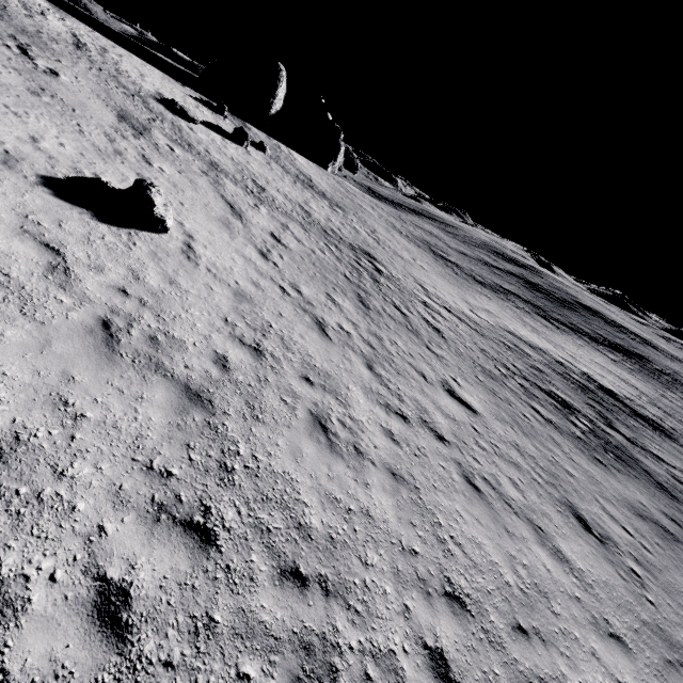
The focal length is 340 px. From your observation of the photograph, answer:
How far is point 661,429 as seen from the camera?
2167 centimetres

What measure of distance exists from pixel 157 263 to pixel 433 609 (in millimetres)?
8724

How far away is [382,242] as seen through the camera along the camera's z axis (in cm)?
3064

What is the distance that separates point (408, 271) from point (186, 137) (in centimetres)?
1665

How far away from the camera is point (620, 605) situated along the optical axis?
24.6 feet

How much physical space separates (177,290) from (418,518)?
694 cm

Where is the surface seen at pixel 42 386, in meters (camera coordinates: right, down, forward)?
(-3.87, 0.59, 4.41)

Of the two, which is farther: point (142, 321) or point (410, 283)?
point (410, 283)

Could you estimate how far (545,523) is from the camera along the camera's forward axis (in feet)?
28.0

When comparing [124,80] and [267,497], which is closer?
[267,497]

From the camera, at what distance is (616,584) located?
26.2ft

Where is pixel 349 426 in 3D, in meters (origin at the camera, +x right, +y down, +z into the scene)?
(0.17, 1.85, 7.45)

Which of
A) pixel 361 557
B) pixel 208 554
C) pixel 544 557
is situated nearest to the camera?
pixel 208 554

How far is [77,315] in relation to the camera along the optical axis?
18.3 ft

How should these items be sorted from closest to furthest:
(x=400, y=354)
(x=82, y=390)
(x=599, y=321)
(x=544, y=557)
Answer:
1. (x=82, y=390)
2. (x=544, y=557)
3. (x=400, y=354)
4. (x=599, y=321)

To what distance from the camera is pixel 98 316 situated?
5824 mm

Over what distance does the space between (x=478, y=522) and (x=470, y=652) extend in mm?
2640

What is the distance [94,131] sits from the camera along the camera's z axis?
11844 mm

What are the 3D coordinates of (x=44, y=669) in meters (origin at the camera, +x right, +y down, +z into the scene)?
(-2.40, 2.65, 2.76)

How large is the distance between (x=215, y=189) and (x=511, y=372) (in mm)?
16835

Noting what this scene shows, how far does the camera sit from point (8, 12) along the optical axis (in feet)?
52.3

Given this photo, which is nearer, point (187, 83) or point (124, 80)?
point (124, 80)

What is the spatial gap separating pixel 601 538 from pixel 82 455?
12069 millimetres
